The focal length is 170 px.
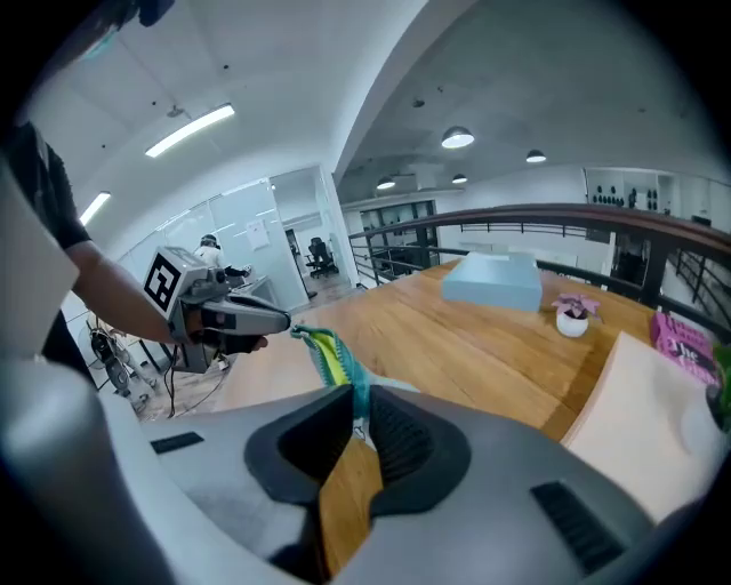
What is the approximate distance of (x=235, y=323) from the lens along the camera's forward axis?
178mm

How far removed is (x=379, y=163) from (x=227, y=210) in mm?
4495

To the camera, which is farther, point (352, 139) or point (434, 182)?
point (434, 182)

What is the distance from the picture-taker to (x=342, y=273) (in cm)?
387.6

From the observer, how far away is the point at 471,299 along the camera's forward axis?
0.397 meters

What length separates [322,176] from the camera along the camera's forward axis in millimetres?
2483

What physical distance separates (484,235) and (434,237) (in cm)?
201.6

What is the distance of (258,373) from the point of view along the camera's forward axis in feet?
1.143

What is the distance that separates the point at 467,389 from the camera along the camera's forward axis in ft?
0.674

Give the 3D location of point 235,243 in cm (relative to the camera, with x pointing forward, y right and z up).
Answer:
(240.8, -214.7, 92.8)

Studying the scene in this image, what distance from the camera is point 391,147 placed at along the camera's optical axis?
370.4cm

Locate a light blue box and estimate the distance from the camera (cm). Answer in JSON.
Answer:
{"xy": [490, 278], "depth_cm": 36.7}

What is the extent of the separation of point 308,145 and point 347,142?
3.860 feet

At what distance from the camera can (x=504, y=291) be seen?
32.9cm

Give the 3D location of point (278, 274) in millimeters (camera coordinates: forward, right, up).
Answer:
(2780, -1501, 431)

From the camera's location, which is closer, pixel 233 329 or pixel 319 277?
pixel 233 329

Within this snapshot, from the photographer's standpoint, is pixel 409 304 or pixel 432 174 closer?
pixel 409 304

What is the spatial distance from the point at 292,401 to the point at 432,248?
1.279 meters
